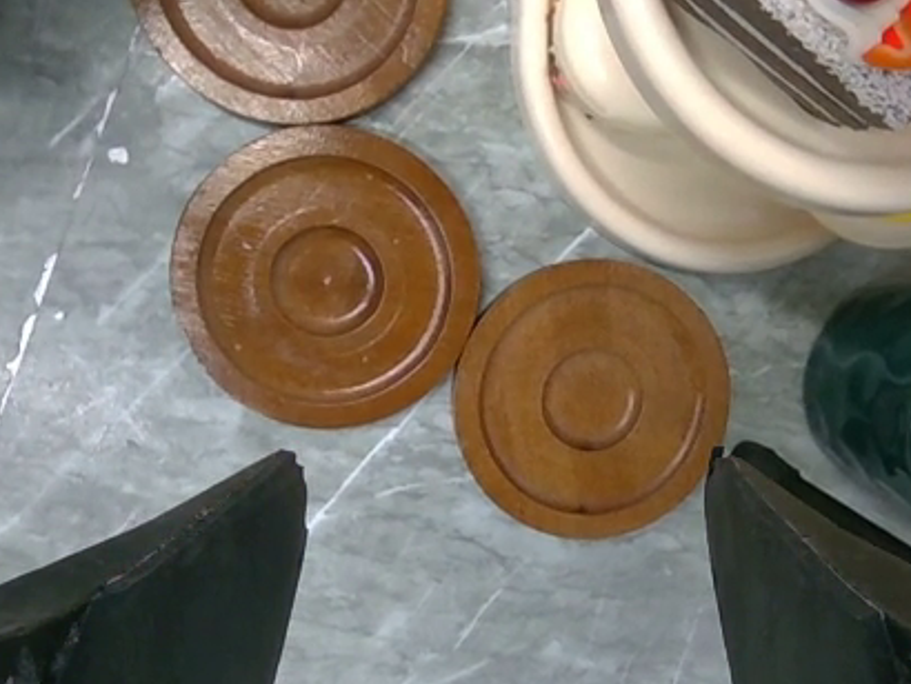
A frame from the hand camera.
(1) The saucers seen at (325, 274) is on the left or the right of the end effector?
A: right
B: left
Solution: B
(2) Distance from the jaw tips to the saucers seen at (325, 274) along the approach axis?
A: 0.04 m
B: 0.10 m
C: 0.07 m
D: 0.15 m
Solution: D
